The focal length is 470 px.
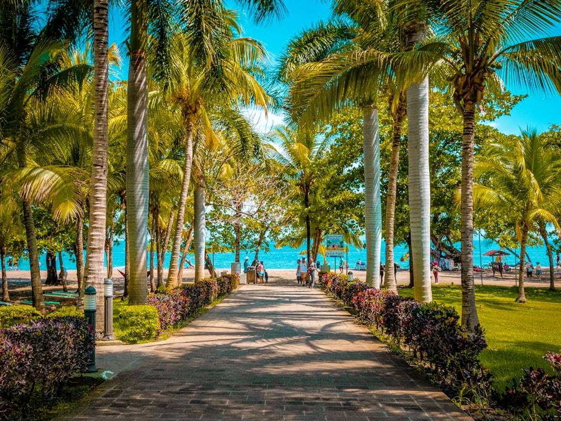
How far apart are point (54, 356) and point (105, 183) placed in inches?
186

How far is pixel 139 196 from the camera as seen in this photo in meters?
10.8

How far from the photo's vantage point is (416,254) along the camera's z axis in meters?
10.3

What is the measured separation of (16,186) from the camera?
1316cm

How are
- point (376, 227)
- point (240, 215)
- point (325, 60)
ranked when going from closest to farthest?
point (325, 60)
point (376, 227)
point (240, 215)

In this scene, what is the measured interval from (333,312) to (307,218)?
14.2 m

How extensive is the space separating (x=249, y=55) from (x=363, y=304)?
8.76 meters

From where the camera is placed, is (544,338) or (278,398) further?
(544,338)

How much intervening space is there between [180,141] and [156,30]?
9.90m

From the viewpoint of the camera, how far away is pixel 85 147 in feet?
52.6

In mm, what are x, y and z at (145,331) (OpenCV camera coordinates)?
(-2819, 2531, 9838)

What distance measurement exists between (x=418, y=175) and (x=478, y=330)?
15.3ft

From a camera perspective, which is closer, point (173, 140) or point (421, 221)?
point (421, 221)

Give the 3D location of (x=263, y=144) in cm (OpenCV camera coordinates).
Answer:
(-78, -301, 2148)

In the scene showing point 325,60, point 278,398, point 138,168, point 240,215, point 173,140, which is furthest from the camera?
point 240,215

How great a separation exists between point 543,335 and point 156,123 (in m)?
14.3

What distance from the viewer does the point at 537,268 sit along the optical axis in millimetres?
47582

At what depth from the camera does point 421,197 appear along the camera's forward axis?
1034 centimetres

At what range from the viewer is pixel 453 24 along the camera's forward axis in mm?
8467

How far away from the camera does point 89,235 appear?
30.6ft

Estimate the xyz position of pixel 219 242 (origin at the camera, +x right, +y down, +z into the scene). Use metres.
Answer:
(-4.24, 2.23, 32.55)

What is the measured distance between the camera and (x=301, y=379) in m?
6.90

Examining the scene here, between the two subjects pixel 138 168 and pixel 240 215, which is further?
pixel 240 215
